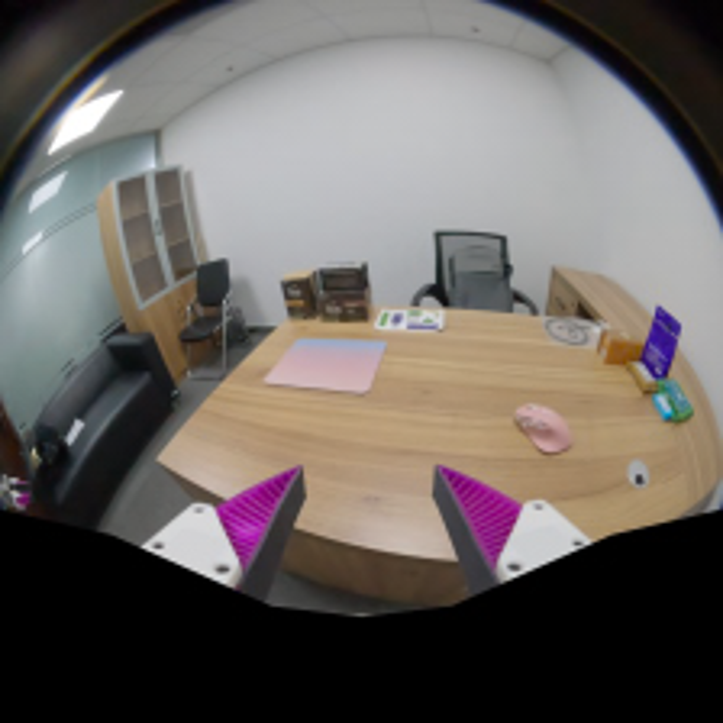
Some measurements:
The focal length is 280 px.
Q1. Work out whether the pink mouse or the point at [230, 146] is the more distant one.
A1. point at [230, 146]

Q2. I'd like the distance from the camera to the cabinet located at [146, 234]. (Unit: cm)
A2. 155.7

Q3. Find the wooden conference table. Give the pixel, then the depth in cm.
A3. [388, 437], 47.0 centimeters

